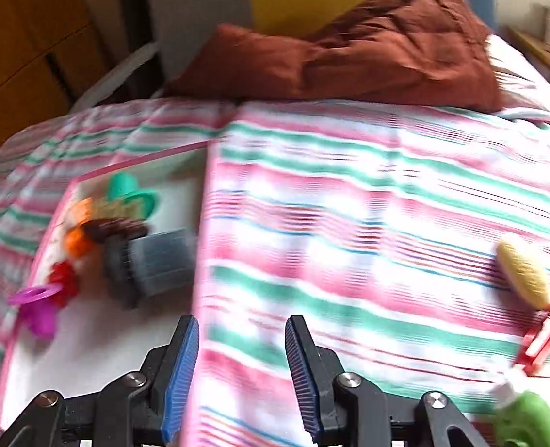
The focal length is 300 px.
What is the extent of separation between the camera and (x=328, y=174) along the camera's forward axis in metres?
0.273

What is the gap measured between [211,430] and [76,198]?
0.955ft

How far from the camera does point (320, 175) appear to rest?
0.275 metres

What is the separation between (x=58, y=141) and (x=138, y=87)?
523 mm

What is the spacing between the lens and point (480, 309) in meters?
0.179

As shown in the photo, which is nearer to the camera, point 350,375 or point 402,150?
point 350,375

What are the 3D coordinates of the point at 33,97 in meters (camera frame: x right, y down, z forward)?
(-0.906, -0.516, 0.791)

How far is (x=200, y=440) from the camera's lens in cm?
14.1

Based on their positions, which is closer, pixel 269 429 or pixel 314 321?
pixel 269 429

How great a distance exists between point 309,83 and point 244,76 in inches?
3.23

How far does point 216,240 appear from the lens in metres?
0.238

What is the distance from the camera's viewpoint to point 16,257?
0.913ft

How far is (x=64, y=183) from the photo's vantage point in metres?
0.353

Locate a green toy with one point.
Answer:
(532, 431)

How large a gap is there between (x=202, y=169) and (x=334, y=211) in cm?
14.0

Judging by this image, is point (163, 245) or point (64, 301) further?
point (64, 301)

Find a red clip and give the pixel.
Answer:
(539, 341)

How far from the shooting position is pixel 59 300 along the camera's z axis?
21.1cm

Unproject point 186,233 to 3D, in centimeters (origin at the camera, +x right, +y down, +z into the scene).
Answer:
(-6.0, 0.6, 19.7)
